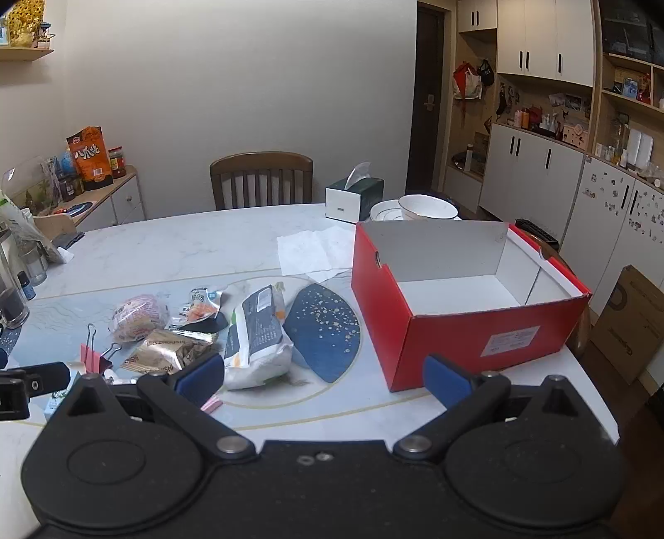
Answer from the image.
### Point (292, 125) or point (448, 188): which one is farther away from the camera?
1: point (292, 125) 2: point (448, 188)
2

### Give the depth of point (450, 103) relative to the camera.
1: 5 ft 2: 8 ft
2

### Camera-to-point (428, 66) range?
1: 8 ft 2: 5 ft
1

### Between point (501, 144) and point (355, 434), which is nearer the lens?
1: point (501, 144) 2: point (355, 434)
2

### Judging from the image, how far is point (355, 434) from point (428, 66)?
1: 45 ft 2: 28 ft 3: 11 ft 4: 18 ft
3

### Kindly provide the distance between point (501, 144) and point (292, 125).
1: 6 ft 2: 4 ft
1

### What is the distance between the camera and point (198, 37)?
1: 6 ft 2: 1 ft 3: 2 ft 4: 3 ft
4

